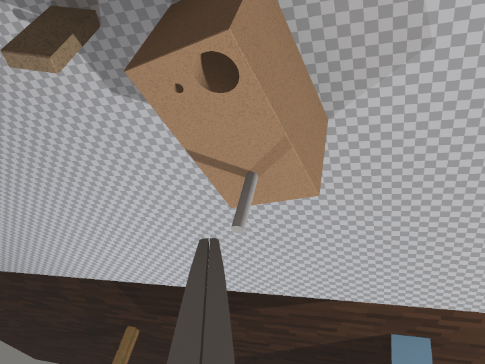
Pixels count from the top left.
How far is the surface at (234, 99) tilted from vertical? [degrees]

90°

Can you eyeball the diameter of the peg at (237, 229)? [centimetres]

0.8 cm

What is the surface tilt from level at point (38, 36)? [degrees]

90°

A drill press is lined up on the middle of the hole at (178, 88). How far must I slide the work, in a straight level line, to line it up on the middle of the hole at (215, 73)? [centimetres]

2.5 cm

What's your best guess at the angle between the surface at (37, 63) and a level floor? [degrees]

0°

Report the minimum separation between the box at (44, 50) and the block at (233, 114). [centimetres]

5.8 cm

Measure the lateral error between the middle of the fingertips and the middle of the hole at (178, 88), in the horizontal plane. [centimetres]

4.3 cm

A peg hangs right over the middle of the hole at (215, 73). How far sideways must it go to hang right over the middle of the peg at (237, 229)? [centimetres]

7.8 cm

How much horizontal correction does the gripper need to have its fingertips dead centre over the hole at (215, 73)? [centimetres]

2.5 cm

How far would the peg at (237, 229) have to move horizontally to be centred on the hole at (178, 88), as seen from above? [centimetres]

7.5 cm

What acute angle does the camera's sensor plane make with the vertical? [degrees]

39°

